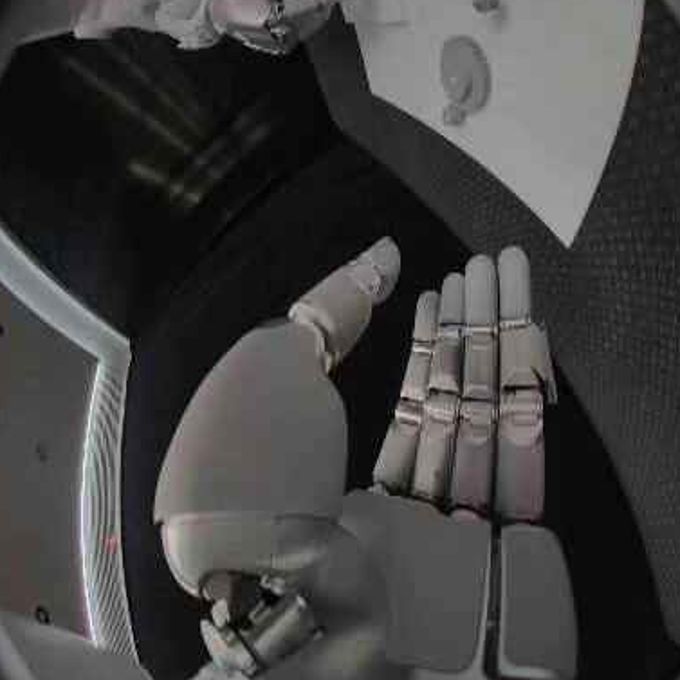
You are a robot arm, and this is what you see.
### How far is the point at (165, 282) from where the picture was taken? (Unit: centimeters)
148.7 centimeters

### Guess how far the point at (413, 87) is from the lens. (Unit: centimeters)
25.4 centimeters

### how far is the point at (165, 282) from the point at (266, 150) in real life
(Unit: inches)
39.1 inches

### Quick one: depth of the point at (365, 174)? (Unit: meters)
1.326 meters

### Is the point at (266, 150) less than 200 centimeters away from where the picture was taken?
Yep

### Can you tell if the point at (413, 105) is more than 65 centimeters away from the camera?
Nope

